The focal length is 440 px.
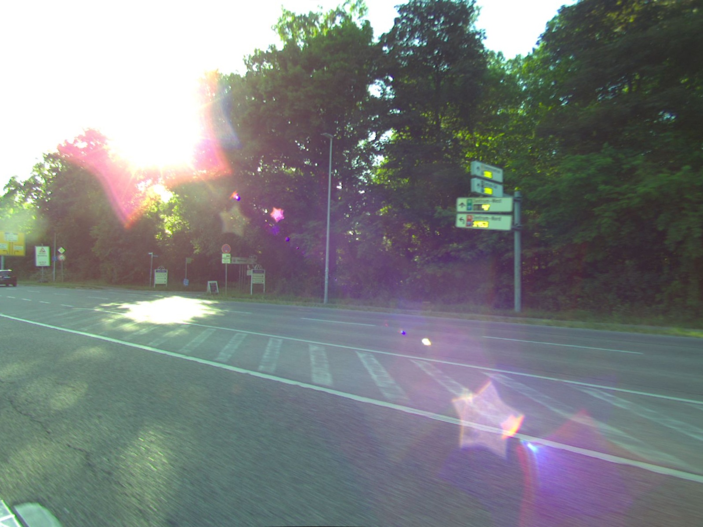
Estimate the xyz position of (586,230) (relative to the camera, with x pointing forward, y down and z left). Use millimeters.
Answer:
(16289, -1152, -8287)

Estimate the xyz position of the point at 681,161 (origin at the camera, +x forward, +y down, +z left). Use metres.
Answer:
(15.74, -3.35, -11.10)

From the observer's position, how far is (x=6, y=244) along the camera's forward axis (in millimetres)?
53189

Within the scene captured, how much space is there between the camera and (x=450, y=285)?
20.8 meters

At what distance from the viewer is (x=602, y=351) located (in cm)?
857

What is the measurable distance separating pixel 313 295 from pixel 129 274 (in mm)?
25719

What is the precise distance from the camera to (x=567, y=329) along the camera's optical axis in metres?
12.2

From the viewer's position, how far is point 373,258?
71.0 feet

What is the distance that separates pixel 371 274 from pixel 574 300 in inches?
375

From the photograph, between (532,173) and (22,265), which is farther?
(22,265)

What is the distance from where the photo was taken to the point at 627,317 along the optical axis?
1533 cm

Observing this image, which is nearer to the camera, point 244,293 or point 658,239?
point 658,239

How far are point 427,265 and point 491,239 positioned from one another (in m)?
3.58

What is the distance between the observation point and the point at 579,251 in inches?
660

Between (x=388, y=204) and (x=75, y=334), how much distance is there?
15.5 m

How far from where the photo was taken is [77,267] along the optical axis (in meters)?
48.6

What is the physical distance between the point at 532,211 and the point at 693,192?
18.7 ft

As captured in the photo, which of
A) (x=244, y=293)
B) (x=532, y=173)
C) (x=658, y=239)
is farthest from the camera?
(x=244, y=293)

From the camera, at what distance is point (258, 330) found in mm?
11256

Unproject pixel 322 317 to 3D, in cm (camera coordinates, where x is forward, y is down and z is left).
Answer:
(1496, 178, 100)

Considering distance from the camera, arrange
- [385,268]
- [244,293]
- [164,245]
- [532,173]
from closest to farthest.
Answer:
[532,173] → [385,268] → [244,293] → [164,245]

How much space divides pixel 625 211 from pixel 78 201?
55.3m

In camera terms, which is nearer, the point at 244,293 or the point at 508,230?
the point at 508,230
